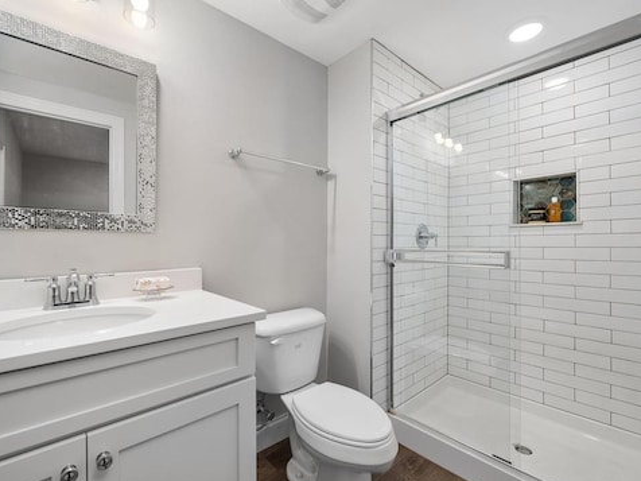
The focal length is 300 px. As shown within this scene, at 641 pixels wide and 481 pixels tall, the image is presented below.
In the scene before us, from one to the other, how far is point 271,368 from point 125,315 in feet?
2.17

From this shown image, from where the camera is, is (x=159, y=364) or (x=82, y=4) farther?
(x=82, y=4)

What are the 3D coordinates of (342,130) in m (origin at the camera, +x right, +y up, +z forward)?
(0.14, 0.70, 1.95)

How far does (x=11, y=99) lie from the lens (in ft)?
3.34

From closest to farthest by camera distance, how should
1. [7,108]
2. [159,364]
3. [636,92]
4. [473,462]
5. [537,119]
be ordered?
[159,364] → [7,108] → [473,462] → [636,92] → [537,119]

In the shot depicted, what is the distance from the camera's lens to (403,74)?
6.61ft

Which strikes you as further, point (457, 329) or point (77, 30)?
point (457, 329)

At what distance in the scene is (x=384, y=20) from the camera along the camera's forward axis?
1650 millimetres

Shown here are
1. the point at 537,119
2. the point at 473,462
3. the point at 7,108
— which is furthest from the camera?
the point at 537,119

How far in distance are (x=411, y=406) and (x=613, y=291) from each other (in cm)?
136

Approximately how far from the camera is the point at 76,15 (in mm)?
1151

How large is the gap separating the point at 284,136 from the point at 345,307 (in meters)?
1.10

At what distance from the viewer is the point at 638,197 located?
175cm

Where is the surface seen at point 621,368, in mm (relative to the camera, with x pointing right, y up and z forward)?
(1727, -741, 1790)

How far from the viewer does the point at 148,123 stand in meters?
1.29

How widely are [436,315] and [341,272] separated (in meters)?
0.65

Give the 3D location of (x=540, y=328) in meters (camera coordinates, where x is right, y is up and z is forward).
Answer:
(1.46, -0.59, 2.06)

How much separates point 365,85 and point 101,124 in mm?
1395

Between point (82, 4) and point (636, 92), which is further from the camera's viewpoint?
point (636, 92)

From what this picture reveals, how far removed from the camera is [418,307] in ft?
6.29

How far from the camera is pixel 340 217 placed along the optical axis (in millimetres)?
1946

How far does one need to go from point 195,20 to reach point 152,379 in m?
1.59

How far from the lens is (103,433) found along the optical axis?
70 cm
